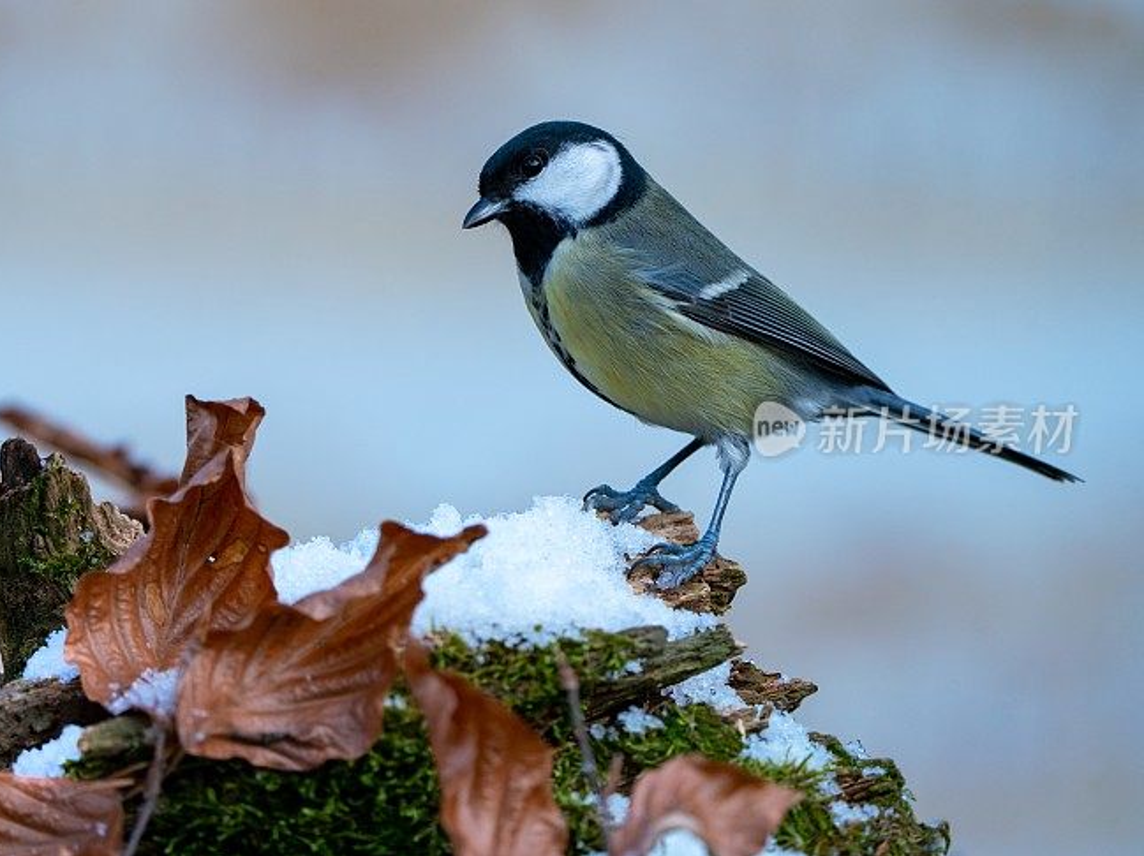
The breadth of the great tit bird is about 0.06 m.
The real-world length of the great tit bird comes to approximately 0.13 m.
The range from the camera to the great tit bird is 0.44 m.
